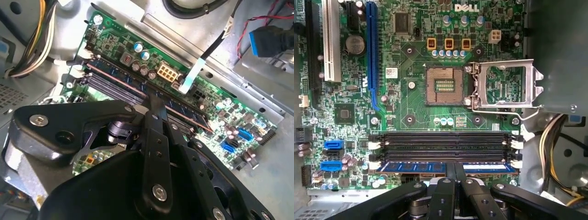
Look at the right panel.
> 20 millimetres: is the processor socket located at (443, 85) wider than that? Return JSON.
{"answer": true}
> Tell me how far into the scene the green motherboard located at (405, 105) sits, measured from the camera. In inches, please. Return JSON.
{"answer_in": 7.8}
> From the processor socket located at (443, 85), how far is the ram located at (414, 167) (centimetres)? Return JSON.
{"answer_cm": 9.1}
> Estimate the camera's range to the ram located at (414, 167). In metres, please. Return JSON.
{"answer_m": 0.182}
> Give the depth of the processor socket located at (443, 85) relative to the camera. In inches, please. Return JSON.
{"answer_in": 7.8}
